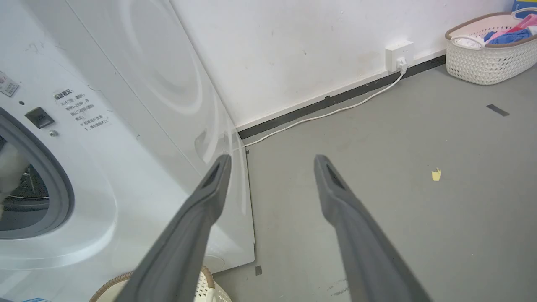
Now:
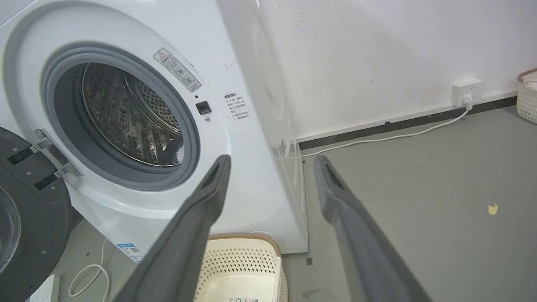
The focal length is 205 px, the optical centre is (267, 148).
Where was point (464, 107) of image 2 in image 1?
[398, 71]
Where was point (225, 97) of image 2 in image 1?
[56, 98]
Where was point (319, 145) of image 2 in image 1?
[261, 131]
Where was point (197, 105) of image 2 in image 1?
[28, 115]
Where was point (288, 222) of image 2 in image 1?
[220, 238]
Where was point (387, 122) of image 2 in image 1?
[326, 97]
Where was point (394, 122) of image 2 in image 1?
[333, 95]
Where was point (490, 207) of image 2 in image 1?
[433, 173]
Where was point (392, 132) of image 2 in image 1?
[333, 107]
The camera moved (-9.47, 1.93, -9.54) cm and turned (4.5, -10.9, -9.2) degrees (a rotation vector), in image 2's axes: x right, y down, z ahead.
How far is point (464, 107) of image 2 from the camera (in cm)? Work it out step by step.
In image 1: (398, 71)
Lens distortion: too large to triangulate
Depth by eye ≈ 80.2 cm
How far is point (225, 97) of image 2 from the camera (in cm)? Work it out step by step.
In image 1: (56, 98)
Lens distortion: too large to triangulate
Depth by eye ≈ 33.7 cm
